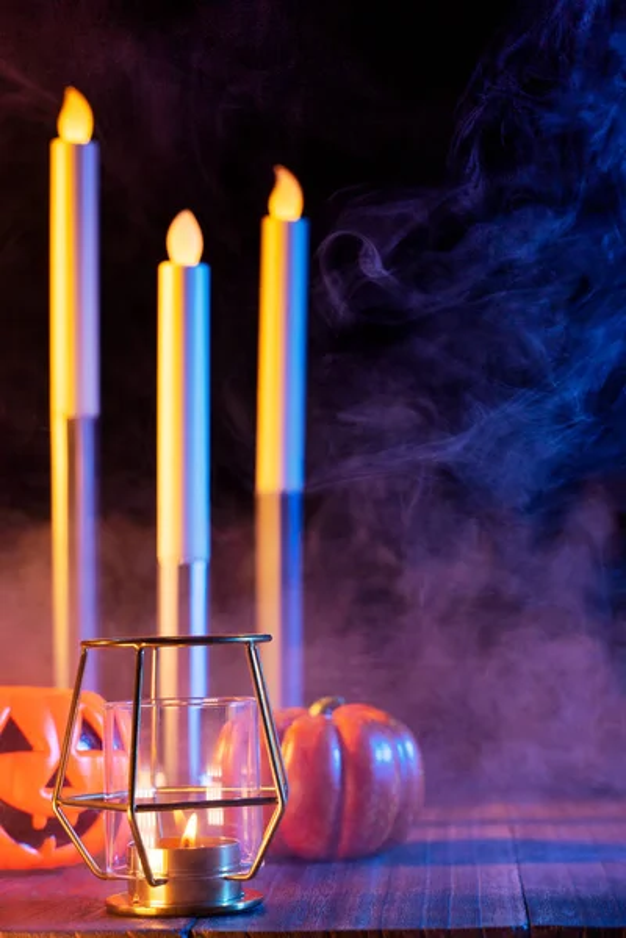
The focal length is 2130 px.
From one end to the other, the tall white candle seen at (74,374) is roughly 258 mm.
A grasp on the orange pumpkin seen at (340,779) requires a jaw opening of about 88 mm.
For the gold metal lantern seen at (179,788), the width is 98 mm.
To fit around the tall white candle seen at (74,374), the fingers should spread 20 mm.
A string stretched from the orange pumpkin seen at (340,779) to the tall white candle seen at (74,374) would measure 207 mm.
